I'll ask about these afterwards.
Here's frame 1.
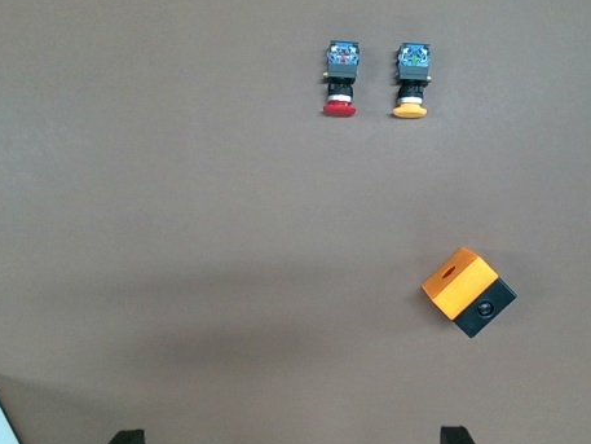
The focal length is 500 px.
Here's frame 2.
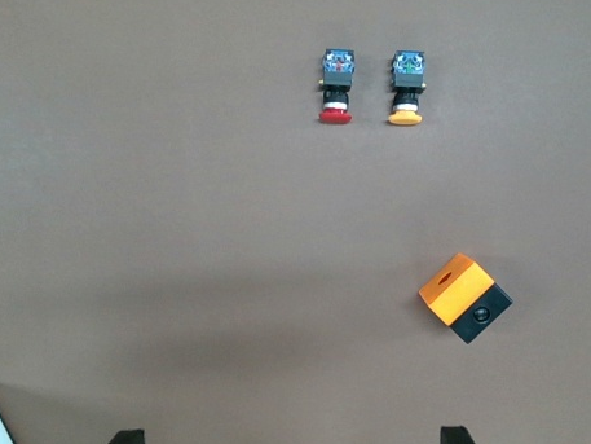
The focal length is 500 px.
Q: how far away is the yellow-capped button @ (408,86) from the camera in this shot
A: Approximately 0.571 meters.
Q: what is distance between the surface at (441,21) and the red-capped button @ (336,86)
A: Approximately 0.147 meters.
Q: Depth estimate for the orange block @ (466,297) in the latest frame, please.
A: Approximately 0.543 meters.
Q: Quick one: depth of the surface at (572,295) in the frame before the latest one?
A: Approximately 0.605 meters.
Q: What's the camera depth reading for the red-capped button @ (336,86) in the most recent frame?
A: Approximately 0.580 meters.
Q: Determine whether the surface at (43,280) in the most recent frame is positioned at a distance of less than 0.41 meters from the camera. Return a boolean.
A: False
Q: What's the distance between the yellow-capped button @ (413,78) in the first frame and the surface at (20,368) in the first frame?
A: Approximately 0.622 meters.
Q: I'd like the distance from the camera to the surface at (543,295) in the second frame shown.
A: Approximately 0.608 meters.
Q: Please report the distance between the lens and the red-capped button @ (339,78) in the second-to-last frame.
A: Approximately 0.577 meters.
